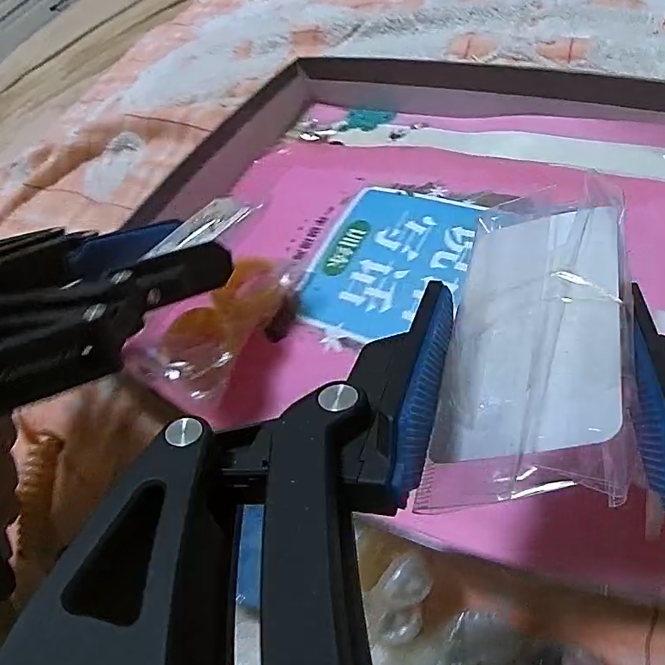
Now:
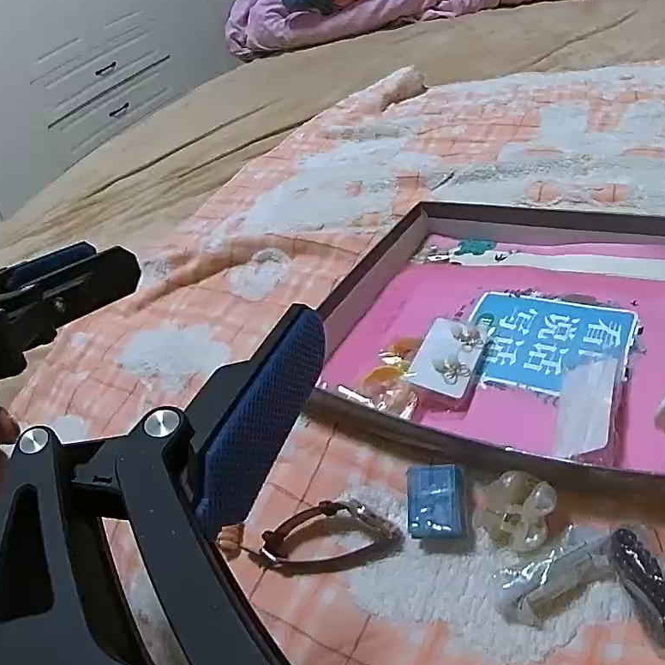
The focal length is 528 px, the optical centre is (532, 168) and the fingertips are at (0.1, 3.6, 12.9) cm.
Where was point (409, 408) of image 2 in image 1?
[222, 382]
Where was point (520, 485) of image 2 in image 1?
[370, 555]
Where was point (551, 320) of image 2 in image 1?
[455, 236]
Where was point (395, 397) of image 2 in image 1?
[207, 361]
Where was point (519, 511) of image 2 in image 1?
[369, 598]
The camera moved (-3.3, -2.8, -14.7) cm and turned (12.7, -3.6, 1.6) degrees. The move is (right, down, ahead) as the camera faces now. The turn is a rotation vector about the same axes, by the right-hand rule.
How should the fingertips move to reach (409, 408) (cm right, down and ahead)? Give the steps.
Same point in image 1: (222, 382)
Lens distortion: too large to triangulate
Depth by eye: about 30.8 cm
Right of the camera: about -8.0 cm
Down from the camera: about 15.5 cm
Offset = (right, down, depth) - fingertips = (-8.0, 15.5, 30.8) - (0.1, 3.6, 12.9) = (-8.1, 11.9, 17.9) cm
If I closed now, would that point be between the fingertips? no
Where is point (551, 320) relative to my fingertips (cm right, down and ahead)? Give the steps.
Same point in image 1: (455, 236)
Lens distortion: small
With the camera's turn undone = (455, 236) rotated by (-12.7, 3.6, -1.6) degrees = (489, 361)
Shift in x = 489 - 551 = -62 px
Pixels from centre = 489 - 532 = -43 px
Depth = (focal length * move right - pixels from centre * move ahead) / shift = (528 * (-3.3) - (-43) * (-14.7)) / (-62) = (-1742.4 - 632.1) / (-62) = -2374.5 / (-62) = 38.3 cm
Right of the camera: about 1.4 cm
Down from the camera: about 11.3 cm
Offset = (right, down, depth) - fingertips = (1.4, 11.3, 38.3) - (0.1, 3.6, 12.9) = (1.3, 7.7, 25.4) cm
If I closed now, would that point be between the fingertips? no
